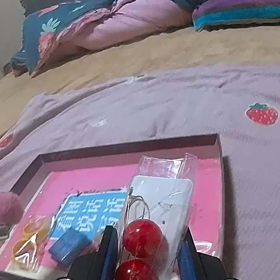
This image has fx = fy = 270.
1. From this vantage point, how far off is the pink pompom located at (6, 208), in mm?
Approx. 224 millimeters
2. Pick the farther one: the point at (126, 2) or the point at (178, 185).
The point at (126, 2)
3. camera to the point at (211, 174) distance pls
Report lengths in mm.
Approx. 340 millimeters
